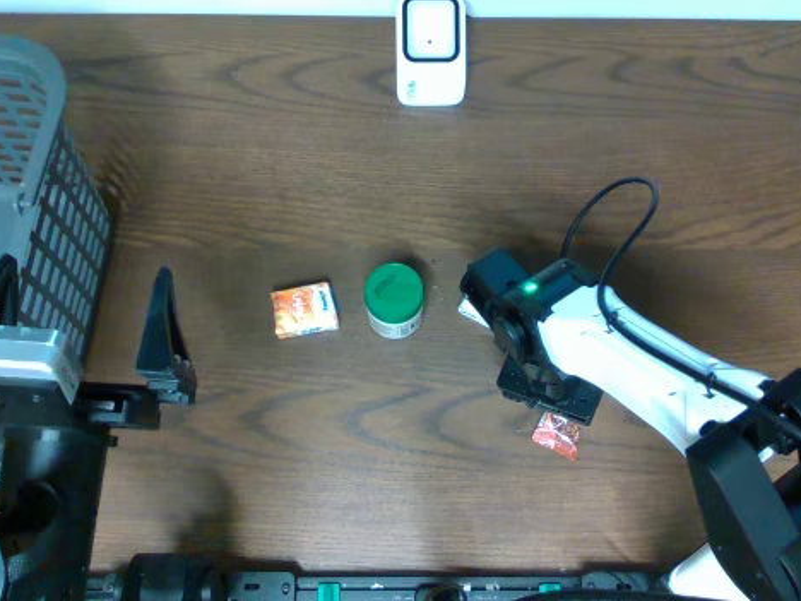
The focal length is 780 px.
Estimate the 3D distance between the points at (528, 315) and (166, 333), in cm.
27.8
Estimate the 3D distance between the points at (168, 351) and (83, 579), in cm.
14.0
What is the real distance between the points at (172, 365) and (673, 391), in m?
0.311
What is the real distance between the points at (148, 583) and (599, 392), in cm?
45.4
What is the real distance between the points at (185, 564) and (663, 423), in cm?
44.0
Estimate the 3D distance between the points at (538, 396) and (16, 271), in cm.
49.0
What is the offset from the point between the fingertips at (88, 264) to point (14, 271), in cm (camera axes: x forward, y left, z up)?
0.1, 4.8, -0.4
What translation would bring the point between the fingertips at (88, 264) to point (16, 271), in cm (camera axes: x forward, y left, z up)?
0.3, 4.7, -0.4
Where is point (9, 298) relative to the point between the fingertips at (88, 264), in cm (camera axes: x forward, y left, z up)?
-0.1, 5.0, -2.2
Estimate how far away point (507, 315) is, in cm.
63.9
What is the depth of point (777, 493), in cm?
44.6
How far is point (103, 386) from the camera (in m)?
0.495
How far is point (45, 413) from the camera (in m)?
0.445
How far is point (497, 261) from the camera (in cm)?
72.1
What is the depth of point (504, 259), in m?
0.721
